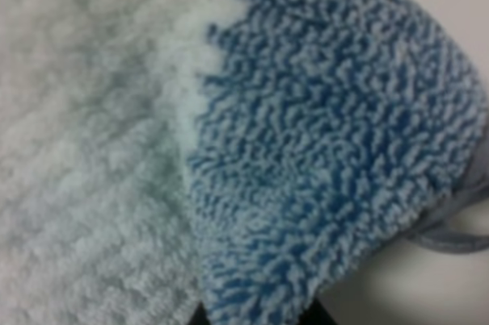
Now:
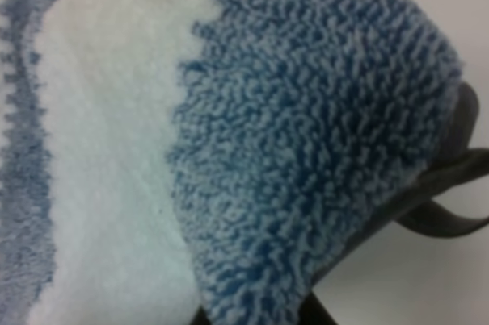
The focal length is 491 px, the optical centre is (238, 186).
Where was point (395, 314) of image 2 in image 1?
out of view
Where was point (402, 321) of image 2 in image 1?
out of view
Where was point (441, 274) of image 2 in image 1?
out of view
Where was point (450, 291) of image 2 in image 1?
out of view
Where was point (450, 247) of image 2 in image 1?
out of view
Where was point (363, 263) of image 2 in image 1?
out of view
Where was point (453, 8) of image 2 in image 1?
out of view
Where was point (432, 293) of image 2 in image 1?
out of view
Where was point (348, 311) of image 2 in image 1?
out of view
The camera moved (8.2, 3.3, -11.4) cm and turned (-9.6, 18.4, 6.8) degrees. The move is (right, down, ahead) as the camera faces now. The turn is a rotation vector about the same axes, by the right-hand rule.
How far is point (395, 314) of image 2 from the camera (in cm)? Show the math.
Same point in image 1: out of view, so can't triangulate
Depth by eye ≈ 34.8 cm
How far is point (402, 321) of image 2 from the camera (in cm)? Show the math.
Same point in image 1: out of view, so can't triangulate
Depth by eye ≈ 35.2 cm
